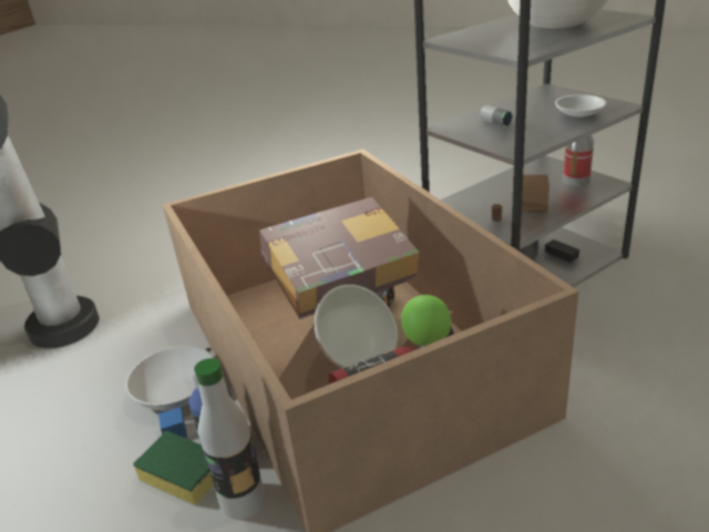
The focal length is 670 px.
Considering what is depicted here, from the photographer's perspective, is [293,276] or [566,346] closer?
[566,346]

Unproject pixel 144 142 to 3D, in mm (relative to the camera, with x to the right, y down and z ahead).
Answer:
(-666, -392, 2114)

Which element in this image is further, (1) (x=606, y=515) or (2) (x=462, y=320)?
(2) (x=462, y=320)

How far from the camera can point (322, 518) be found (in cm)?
81.2

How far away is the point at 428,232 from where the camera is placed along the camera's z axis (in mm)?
1143

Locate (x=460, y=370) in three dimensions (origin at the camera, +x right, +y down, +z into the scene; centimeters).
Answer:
(12.8, 12.7, 80.6)

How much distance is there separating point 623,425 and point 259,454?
20.25 inches

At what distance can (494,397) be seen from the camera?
860 mm

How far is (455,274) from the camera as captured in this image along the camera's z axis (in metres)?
1.099

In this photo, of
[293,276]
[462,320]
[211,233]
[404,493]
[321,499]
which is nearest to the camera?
[321,499]

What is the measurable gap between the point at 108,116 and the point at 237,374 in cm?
172.8

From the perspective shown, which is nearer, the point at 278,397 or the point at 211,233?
the point at 278,397

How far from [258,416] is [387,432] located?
0.647ft

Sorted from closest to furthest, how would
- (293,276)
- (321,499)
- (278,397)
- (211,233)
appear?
1. (278,397)
2. (321,499)
3. (293,276)
4. (211,233)

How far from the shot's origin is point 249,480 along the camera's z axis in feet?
2.741

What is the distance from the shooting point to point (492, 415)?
0.874 m

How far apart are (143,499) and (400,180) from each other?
65.5cm

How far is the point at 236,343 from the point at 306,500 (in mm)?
221

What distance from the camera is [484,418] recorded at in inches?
34.25

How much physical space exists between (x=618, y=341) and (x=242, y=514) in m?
0.650

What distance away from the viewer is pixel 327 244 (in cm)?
104.0

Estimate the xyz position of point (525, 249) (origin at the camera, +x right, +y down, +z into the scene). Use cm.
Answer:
(33.1, -3.1, 128.8)

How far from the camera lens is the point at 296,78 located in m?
2.582
